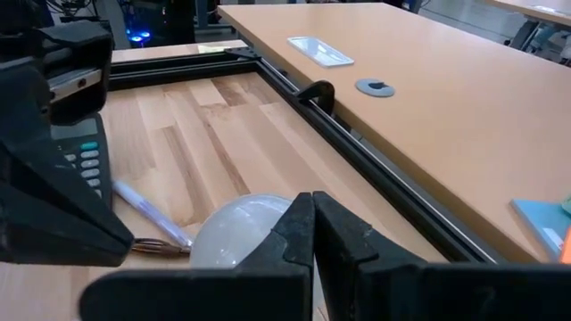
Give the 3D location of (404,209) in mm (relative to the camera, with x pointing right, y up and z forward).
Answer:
(134, -54, 324)

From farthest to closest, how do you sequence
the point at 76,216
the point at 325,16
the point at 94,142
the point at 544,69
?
1. the point at 325,16
2. the point at 544,69
3. the point at 94,142
4. the point at 76,216

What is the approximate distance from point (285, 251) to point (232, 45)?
2.266 feet

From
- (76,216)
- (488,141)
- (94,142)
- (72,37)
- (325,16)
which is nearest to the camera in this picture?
(76,216)

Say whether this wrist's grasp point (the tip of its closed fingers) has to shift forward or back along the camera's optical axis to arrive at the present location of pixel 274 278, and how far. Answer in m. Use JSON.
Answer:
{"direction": "back", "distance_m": 0.074}

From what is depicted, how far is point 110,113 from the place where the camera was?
428 mm

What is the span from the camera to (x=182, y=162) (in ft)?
1.185

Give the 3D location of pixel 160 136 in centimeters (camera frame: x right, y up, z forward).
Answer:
(-17.1, 3.4, 39.7)

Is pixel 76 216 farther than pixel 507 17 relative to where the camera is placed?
No

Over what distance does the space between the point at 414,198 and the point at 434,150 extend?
0.429ft

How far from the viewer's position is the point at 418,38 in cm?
84.9

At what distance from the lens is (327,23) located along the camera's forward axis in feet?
2.907

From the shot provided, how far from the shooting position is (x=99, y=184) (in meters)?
0.295

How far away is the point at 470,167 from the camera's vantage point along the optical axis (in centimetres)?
39.6

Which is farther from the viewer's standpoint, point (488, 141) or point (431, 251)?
point (488, 141)

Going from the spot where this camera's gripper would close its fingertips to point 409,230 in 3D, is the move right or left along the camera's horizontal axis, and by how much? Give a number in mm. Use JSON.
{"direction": "right", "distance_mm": 122}

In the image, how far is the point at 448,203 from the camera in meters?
0.354

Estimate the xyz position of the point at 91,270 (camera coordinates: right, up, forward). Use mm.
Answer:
(-165, -93, 247)

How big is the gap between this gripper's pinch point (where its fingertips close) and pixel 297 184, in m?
0.240

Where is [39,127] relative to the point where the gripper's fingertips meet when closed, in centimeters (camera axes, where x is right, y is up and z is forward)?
(-10.6, 3.2, 0.3)

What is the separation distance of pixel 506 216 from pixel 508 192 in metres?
0.051

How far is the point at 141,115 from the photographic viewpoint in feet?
1.421

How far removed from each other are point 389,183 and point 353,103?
207 mm

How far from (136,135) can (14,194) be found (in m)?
0.321

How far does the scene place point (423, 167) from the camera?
0.385 metres

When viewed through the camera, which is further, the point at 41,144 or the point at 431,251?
the point at 431,251

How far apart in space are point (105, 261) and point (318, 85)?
420mm
